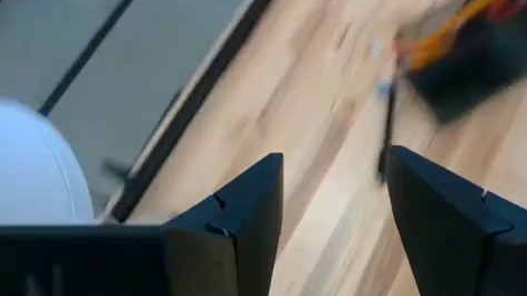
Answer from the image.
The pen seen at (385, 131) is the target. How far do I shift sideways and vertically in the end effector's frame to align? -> right: 9.6 centimeters; down: 14.6 centimeters
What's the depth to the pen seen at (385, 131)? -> 48.2 centimeters
